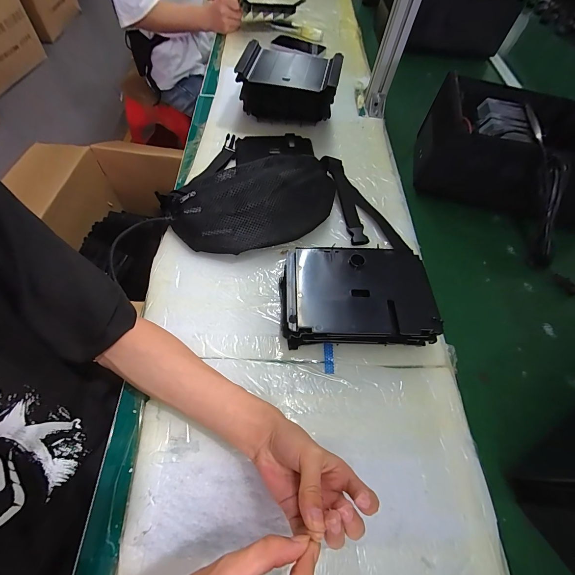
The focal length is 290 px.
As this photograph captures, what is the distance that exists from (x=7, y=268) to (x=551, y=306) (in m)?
0.698

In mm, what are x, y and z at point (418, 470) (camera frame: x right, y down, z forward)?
(150, 212, 325)

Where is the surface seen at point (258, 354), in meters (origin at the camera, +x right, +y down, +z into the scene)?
(-0.039, 0.092, 0.385)

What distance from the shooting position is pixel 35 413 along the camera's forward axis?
0.263m

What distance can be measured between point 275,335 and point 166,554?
0.256m

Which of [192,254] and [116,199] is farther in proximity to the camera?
[116,199]

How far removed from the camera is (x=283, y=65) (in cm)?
57.3

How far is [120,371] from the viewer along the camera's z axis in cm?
32.3

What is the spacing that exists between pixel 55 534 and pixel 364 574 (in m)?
0.325

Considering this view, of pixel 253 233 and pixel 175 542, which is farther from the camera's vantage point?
pixel 253 233

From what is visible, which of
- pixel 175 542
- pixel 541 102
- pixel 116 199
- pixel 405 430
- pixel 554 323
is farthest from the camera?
pixel 116 199

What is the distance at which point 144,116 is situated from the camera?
4.095 feet

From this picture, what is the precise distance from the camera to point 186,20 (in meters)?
0.906

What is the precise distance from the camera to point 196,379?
0.318m

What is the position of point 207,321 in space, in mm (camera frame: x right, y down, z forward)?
(-113, 49, 405)

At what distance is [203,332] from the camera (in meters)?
0.395

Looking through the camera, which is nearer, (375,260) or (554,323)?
(375,260)

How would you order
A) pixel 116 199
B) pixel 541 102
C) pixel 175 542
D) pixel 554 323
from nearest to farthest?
pixel 175 542
pixel 554 323
pixel 541 102
pixel 116 199

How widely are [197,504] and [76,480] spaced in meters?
0.140

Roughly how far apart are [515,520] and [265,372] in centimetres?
32.8

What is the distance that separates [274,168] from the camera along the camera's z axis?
1.532 feet

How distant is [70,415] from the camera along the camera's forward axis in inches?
11.88

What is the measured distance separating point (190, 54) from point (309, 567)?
1.407 metres
